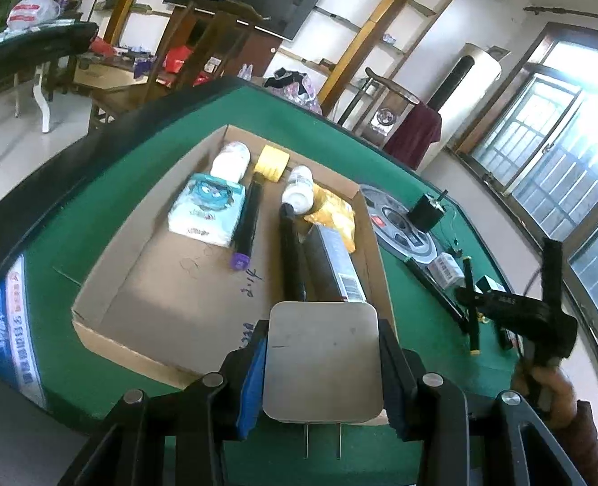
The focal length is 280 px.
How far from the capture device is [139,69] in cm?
152.8

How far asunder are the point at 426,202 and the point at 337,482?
44.6 cm

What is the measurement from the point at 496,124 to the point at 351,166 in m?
1.954

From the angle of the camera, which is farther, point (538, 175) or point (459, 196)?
point (459, 196)

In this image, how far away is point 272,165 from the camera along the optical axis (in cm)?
30.0

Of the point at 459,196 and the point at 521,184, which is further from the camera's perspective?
the point at 459,196

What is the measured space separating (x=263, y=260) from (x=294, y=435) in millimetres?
135

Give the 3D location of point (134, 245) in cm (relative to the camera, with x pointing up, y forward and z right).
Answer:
(0.0, 15.8, -10.8)

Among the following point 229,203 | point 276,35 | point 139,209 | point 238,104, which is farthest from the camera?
point 276,35

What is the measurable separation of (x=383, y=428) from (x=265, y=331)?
13.8 cm

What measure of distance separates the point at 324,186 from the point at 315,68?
199.8 cm

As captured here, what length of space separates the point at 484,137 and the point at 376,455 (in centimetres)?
231.1

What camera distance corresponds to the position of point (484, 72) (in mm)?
1330

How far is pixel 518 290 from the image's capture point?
103.5cm

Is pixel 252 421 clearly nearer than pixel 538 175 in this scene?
Yes

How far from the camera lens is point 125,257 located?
0.486 ft

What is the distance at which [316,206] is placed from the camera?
289 millimetres

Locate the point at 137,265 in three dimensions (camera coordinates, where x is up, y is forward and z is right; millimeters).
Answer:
(-14, 164, -110)

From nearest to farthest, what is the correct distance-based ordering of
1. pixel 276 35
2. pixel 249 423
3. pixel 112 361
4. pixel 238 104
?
pixel 249 423, pixel 112 361, pixel 238 104, pixel 276 35

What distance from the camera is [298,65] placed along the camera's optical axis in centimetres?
186.0

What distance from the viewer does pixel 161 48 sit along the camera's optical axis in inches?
24.13

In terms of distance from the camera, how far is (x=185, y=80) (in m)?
0.809

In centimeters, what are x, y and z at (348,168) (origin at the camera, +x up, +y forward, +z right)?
(14.4, 50.9, 9.3)
